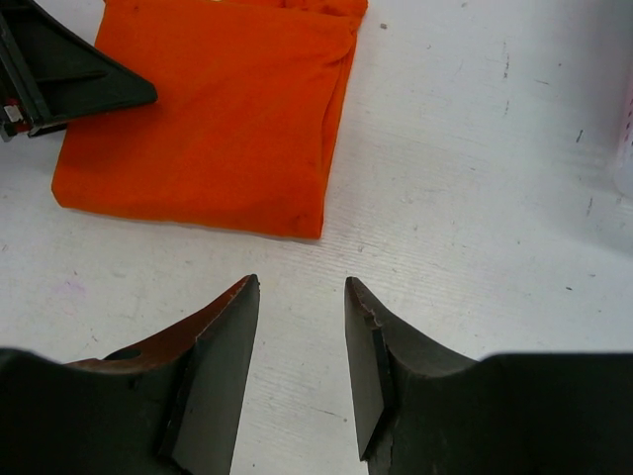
- the orange cloth at (231,150) left or right of hand: Left.
- the orange cloth at (231,150) offset from the fingertips along pointing direction: 15.8 cm.
